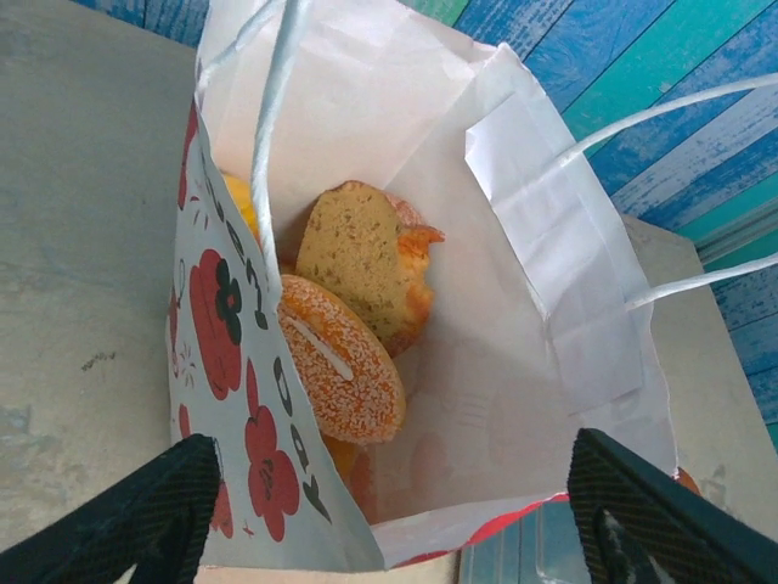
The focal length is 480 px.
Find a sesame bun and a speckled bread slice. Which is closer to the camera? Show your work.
Sesame bun: pixel (349, 376), depth ≈ 24.0 cm
Speckled bread slice: pixel (366, 240), depth ≈ 28.5 cm
Depths: 24.0 < 28.5
Closer to the camera: sesame bun
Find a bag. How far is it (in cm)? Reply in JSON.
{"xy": [368, 91], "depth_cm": 22.7}
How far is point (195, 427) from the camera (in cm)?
20.9
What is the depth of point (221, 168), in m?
0.259
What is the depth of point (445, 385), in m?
0.283
